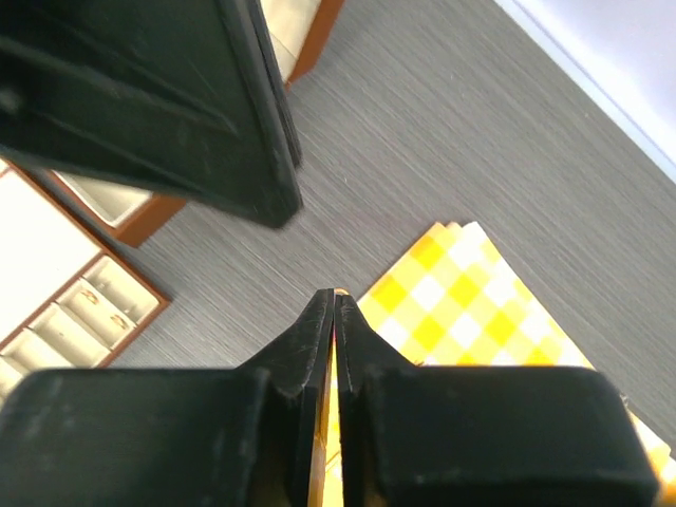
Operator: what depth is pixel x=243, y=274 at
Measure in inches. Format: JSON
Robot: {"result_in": 13.7}
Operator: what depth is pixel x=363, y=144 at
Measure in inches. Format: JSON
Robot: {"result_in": 15.2}
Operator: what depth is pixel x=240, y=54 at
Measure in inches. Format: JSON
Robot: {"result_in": 3.3}
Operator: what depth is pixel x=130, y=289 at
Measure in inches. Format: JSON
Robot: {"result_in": 12.7}
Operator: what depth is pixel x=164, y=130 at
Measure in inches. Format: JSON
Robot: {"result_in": 3.7}
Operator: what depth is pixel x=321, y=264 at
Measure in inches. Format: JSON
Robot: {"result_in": 14.3}
